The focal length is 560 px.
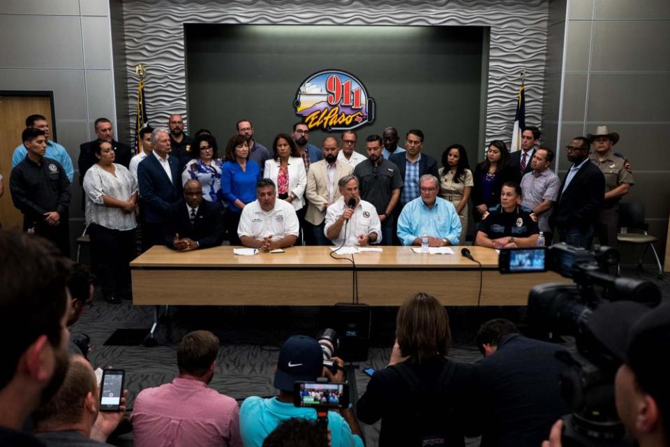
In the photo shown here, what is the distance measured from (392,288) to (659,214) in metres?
4.53

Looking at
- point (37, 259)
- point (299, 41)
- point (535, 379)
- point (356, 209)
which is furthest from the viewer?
point (299, 41)

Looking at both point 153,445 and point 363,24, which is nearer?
point 153,445

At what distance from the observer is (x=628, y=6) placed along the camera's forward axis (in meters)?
6.71

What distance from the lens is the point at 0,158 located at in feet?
23.0

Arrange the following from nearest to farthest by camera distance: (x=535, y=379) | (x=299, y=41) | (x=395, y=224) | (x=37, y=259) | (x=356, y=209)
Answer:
(x=37, y=259) < (x=535, y=379) < (x=356, y=209) < (x=395, y=224) < (x=299, y=41)

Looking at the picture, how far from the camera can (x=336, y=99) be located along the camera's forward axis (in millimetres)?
7816

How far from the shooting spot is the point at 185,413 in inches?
87.2

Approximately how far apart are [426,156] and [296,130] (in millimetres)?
1513

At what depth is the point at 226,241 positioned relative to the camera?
6.88 meters

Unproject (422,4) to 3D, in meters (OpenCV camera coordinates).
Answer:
(1.12, -2.79, 7.19)

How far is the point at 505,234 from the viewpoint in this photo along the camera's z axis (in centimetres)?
494

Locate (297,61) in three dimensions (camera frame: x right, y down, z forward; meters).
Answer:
(-0.51, -2.23, 7.76)

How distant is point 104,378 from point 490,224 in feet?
11.8

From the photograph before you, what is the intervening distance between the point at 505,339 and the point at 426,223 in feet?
9.53

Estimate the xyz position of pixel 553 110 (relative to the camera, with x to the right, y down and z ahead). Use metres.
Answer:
(2.70, -1.39, 6.98)

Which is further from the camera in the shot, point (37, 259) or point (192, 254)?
point (192, 254)

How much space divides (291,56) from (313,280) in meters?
4.35

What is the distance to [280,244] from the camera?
16.2 ft

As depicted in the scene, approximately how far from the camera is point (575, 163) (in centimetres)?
579

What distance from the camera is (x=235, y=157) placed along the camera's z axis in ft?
18.8

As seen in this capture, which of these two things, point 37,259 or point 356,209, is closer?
point 37,259

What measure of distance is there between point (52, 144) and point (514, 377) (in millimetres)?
5730
